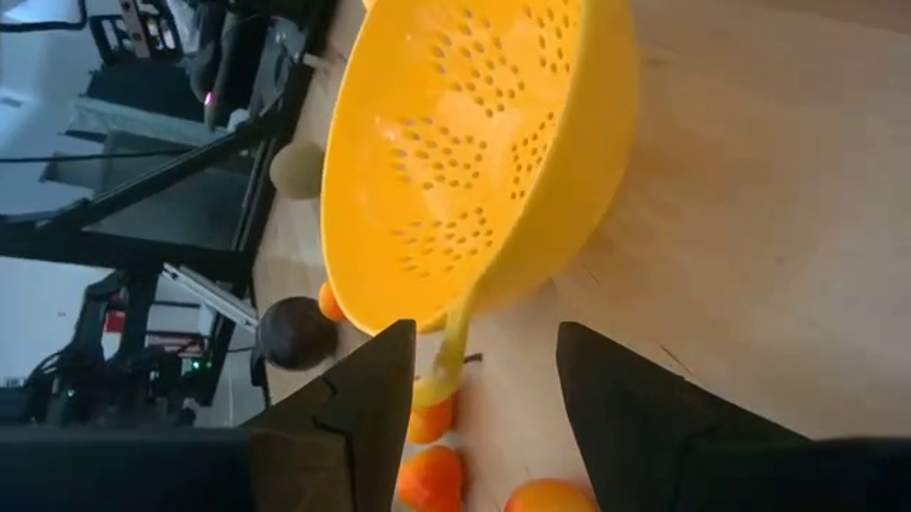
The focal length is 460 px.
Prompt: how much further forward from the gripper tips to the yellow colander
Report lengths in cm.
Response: 12.8

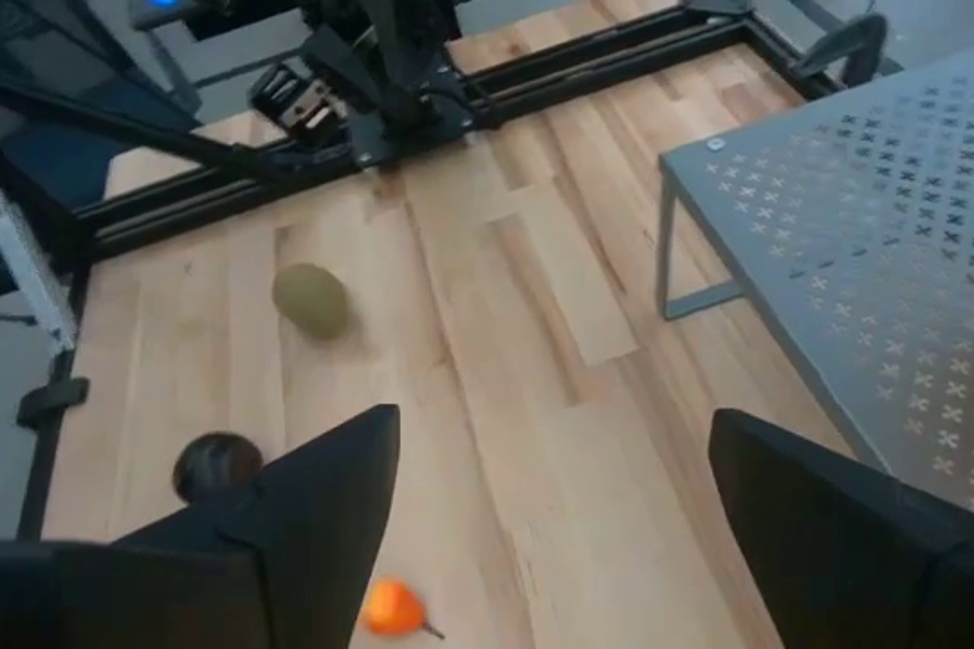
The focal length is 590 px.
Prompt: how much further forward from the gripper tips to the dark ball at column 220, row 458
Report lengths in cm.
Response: 23.9

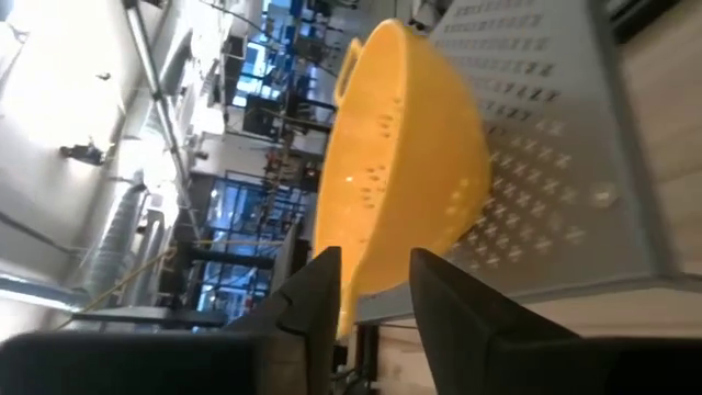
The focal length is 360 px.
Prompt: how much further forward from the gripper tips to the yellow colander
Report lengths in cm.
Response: 4.3

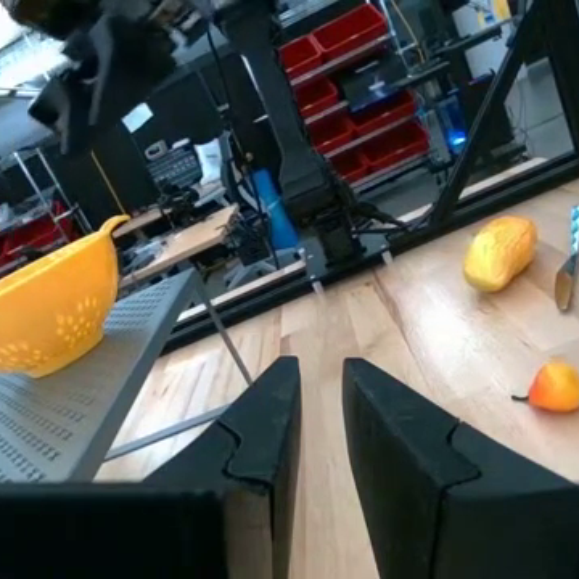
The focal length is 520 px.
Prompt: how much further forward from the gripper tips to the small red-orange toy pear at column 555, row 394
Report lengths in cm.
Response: 19.6

